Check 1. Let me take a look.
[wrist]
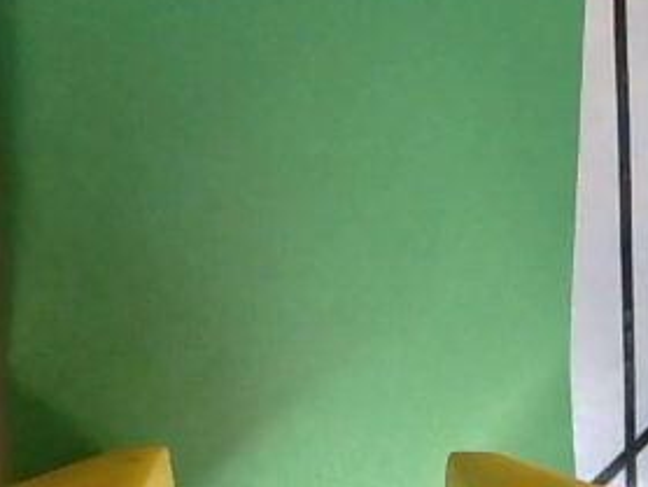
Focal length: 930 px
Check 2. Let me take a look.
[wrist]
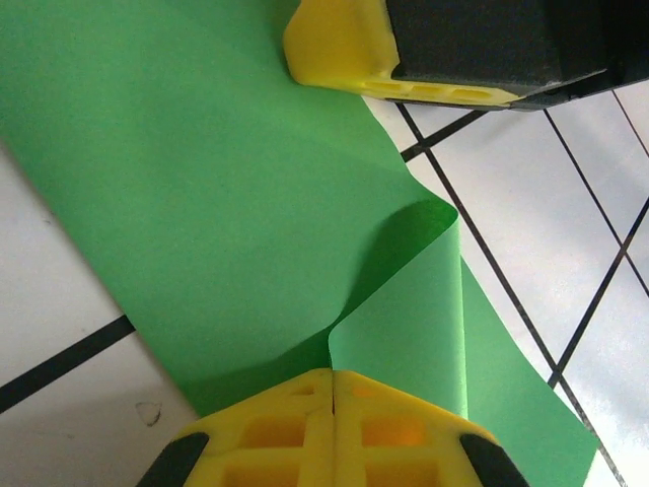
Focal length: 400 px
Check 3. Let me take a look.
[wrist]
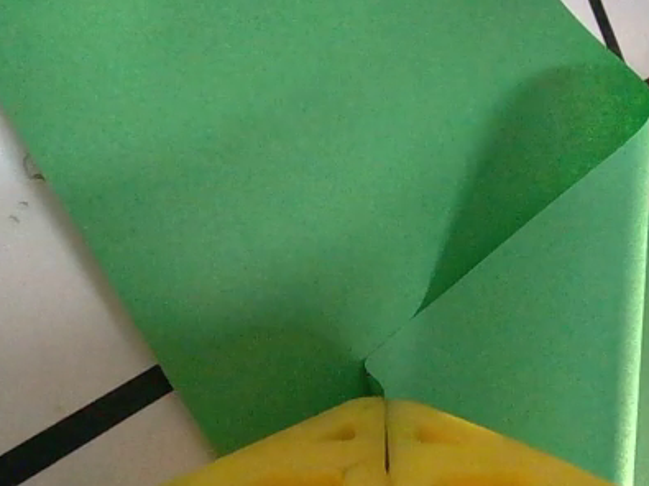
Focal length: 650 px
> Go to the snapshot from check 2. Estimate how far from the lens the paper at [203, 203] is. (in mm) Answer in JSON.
{"estimate_mm": 96}
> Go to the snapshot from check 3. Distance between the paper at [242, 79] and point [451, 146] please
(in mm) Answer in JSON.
{"estimate_mm": 37}
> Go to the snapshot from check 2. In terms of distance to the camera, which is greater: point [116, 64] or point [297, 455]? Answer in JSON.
{"estimate": "point [116, 64]"}
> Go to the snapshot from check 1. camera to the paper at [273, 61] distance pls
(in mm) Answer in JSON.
{"estimate_mm": 101}
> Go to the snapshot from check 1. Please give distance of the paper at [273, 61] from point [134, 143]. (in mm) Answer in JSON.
{"estimate_mm": 20}
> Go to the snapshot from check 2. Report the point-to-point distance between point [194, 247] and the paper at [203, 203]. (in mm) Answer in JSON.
{"estimate_mm": 11}
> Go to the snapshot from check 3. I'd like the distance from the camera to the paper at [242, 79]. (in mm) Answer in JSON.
{"estimate_mm": 91}
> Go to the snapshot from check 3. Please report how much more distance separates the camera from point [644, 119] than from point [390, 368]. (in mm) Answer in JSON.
{"estimate_mm": 28}
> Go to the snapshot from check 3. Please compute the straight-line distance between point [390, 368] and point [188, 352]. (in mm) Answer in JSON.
{"estimate_mm": 30}
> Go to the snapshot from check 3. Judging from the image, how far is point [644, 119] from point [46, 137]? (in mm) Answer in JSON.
{"estimate_mm": 109}
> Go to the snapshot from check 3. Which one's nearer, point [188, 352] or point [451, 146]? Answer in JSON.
{"estimate": "point [188, 352]"}
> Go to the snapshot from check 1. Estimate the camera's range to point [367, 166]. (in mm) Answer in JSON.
{"estimate_mm": 114}
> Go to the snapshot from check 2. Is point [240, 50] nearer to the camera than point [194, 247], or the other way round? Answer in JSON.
{"estimate": "point [194, 247]"}
